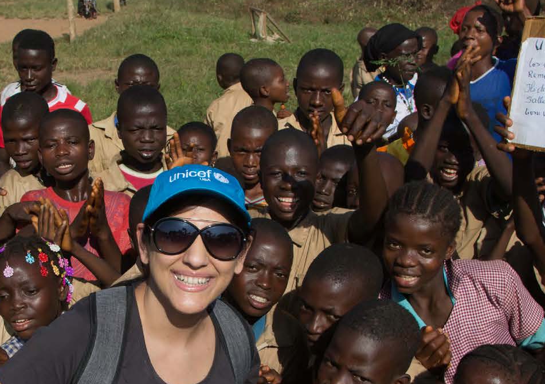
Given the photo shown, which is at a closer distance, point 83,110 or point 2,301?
point 2,301

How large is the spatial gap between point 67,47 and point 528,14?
1324 centimetres

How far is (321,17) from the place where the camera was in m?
24.0

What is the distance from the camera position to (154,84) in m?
5.96

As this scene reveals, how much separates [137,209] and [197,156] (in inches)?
40.8

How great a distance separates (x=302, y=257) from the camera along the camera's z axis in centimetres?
373

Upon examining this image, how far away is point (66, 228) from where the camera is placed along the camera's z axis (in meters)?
3.33

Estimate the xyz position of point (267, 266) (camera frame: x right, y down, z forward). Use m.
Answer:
(-0.02, 0.30, 3.17)

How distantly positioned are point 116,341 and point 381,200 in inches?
76.3

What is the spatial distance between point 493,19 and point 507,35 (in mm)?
481

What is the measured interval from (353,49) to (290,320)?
48.8ft

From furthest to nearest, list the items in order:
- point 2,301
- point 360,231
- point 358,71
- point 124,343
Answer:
point 358,71 > point 360,231 > point 2,301 > point 124,343

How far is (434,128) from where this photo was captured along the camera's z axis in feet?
13.1

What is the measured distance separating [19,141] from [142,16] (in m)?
18.0

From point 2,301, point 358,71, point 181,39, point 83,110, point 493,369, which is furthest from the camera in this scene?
point 181,39

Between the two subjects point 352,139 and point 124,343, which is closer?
point 124,343

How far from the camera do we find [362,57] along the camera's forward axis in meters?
7.13

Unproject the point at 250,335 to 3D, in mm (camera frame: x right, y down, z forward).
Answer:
(-60, 389, 2106)

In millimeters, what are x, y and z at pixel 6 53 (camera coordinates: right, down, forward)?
(-5697, -2992, 16412)

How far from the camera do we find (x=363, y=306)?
275cm

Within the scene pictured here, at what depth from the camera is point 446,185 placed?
427cm

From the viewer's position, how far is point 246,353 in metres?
2.04

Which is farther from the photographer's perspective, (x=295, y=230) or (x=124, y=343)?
(x=295, y=230)
